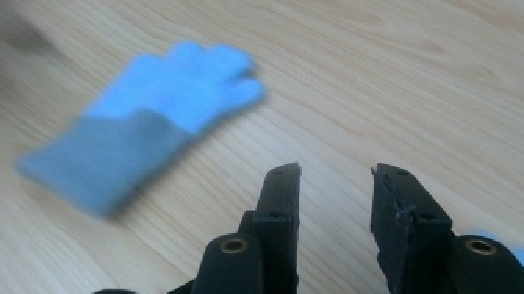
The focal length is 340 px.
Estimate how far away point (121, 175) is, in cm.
16.3
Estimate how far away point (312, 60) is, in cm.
22.6
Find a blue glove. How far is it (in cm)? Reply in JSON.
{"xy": [172, 94], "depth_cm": 19.1}
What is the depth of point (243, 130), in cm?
19.7
